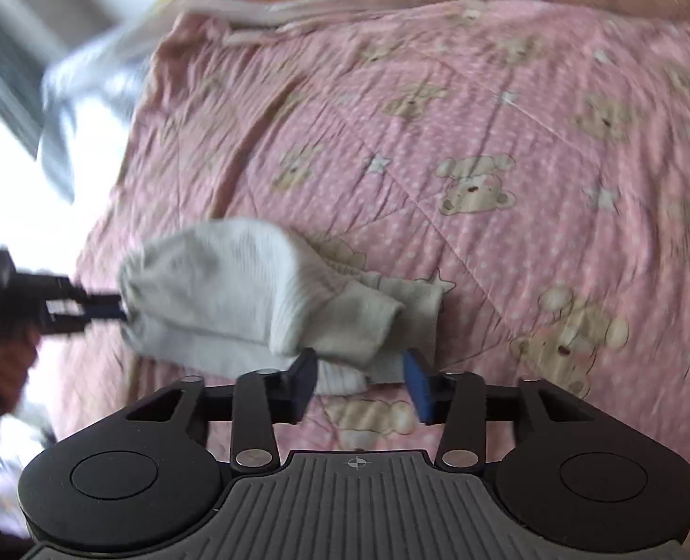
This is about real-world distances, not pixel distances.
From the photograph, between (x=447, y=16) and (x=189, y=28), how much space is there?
0.461 meters

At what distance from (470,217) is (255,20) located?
0.515 m

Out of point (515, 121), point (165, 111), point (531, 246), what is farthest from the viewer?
point (165, 111)

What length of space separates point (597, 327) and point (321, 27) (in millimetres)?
541

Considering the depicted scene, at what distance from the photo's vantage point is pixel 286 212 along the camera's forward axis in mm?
303

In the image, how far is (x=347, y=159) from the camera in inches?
11.70

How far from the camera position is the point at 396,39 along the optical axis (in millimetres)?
357

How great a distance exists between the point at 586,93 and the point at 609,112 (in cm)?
3.0

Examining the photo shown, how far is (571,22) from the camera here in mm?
239

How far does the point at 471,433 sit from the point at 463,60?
35.0 cm

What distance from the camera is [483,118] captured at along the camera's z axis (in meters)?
0.247

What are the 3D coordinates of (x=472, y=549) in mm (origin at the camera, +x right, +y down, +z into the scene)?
(17, 38, 36)

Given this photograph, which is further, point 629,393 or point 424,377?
point 629,393

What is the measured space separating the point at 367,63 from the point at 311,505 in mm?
431

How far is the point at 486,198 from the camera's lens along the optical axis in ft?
0.713

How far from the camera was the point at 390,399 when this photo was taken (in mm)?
192

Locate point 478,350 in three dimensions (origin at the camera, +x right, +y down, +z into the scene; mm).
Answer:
(73, 39, 181)

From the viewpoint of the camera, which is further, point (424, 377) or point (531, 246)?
point (531, 246)

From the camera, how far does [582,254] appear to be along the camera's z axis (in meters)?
0.172

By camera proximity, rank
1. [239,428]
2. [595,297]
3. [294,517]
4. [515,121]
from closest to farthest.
[294,517]
[239,428]
[595,297]
[515,121]

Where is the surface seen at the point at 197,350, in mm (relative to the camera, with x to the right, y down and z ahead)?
(-111, 53, 243)

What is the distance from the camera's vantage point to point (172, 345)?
10.90 inches

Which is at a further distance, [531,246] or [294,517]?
[531,246]
